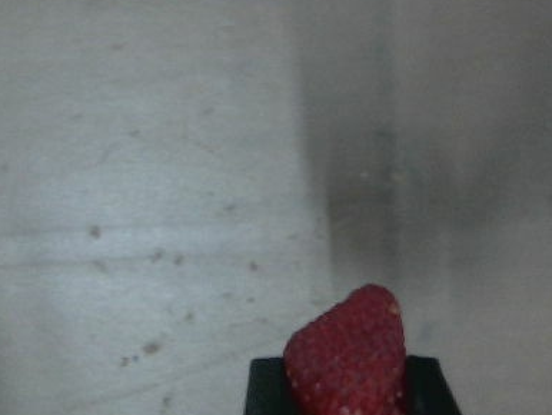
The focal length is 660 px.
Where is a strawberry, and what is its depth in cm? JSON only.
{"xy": [346, 358], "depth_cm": 14.0}
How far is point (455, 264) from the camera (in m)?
0.192
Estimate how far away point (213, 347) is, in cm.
20.1
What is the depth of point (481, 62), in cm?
17.9
